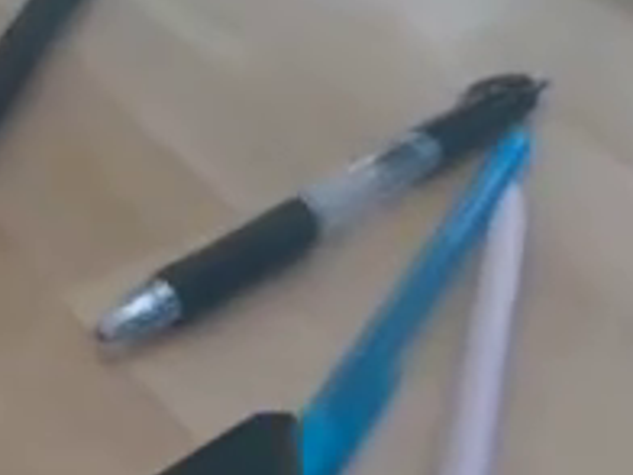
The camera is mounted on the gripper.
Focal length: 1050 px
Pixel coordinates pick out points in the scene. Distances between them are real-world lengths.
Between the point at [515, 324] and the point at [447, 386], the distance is 2.6 centimeters.
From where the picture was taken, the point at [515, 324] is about 22.4 centimeters away.
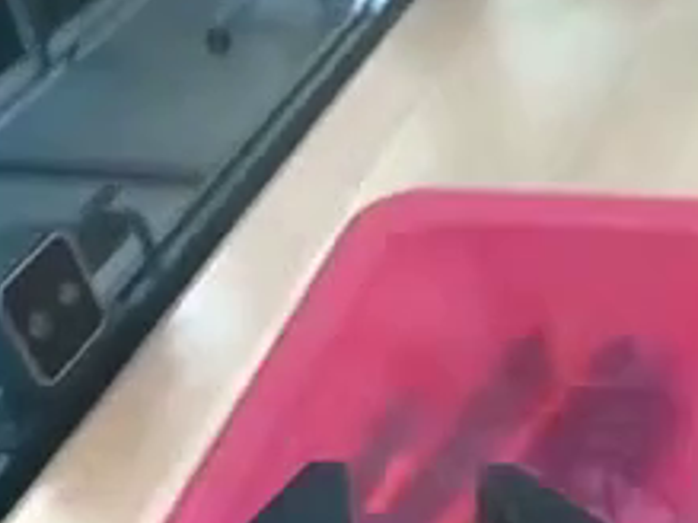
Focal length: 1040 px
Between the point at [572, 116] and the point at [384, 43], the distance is 14.1 centimeters.
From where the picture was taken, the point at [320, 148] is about 48.8 centimeters away.
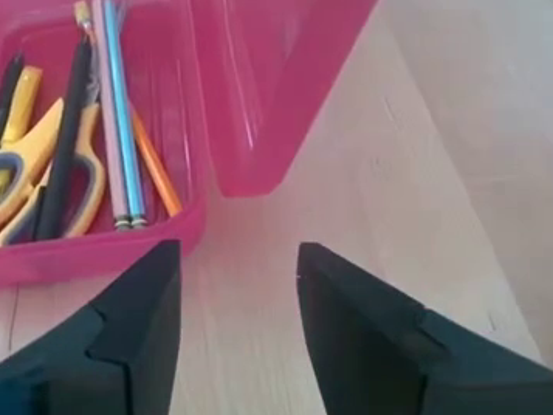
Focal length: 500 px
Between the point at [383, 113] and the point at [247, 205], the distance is 8.9 centimeters.
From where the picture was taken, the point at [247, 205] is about 24.1 centimeters away.
